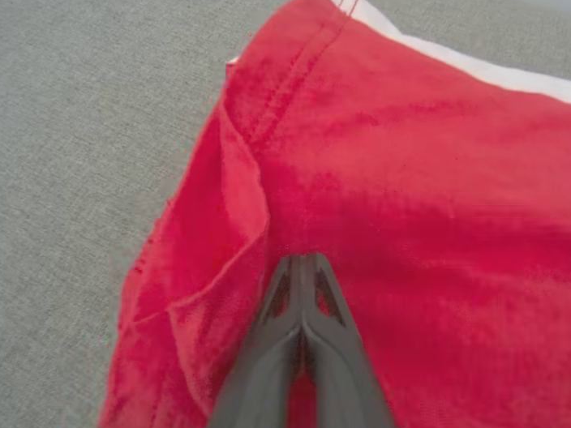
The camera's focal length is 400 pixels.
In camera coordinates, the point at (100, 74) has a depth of 20.0 cm.
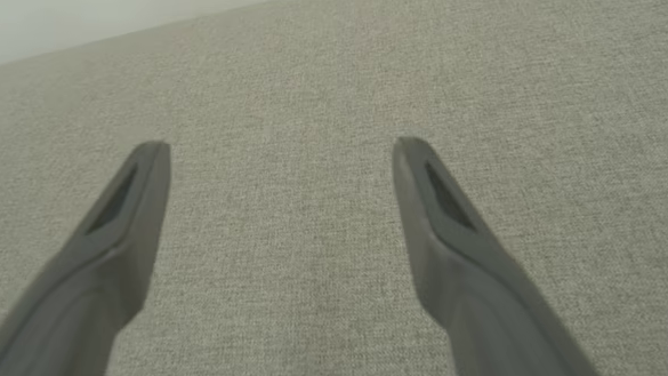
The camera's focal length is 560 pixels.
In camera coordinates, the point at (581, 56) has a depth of 25.9 cm.
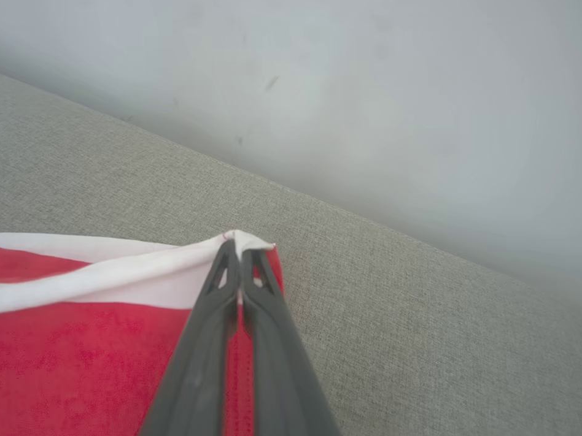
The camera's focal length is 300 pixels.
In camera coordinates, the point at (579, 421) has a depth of 17.2 cm.
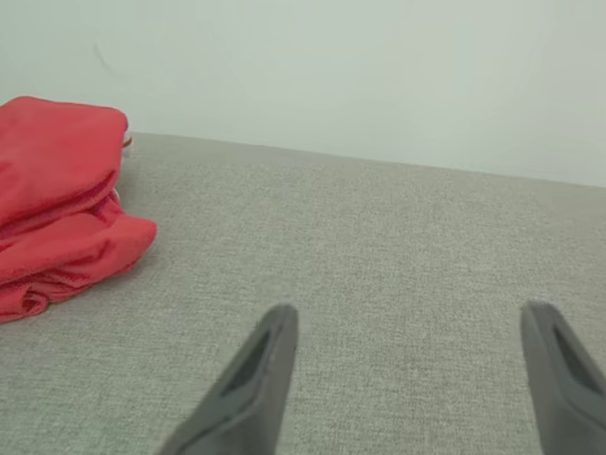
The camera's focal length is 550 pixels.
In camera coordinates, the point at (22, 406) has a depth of 22.8 cm.
